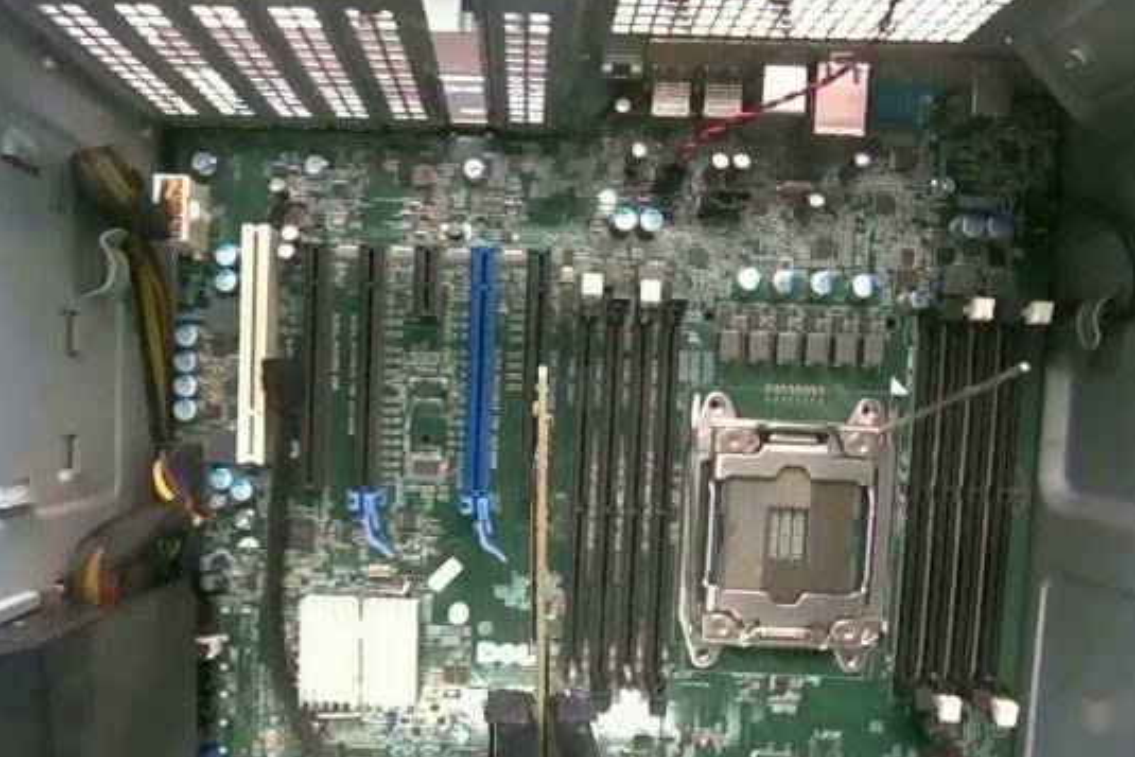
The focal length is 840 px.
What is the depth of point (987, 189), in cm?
30.3
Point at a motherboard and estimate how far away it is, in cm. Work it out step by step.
Location: (775, 323)
Edges: (209, 449), (1032, 473)
Apparent span = √((1032 − 209)² + (473 − 449)²) = 823 px
Physical span ≈ 30.7 cm
Depth = focal length × physical span ÷ apparent span = 840 × 30.7 ÷ 823 = 31.3 cm
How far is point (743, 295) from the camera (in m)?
0.306
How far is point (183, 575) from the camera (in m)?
0.295
